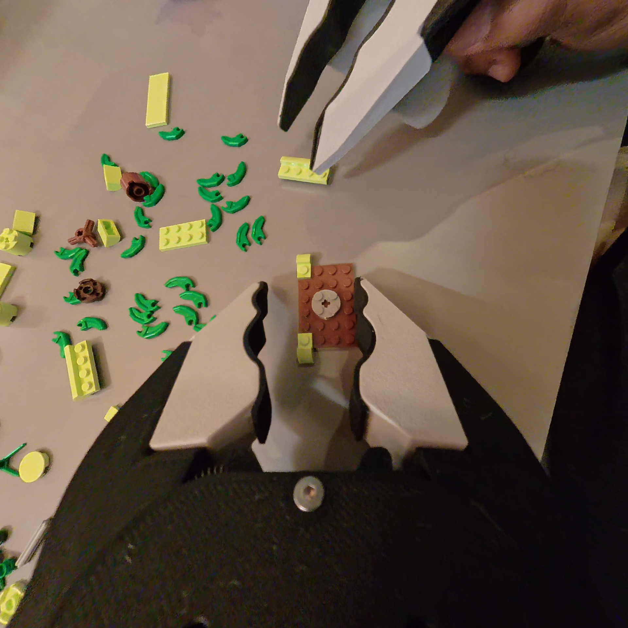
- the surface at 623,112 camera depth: 15.3cm
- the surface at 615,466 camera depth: 10.9cm
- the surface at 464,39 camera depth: 11.2cm
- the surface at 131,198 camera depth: 17.9cm
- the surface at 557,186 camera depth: 14.9cm
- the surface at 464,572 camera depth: 4.1cm
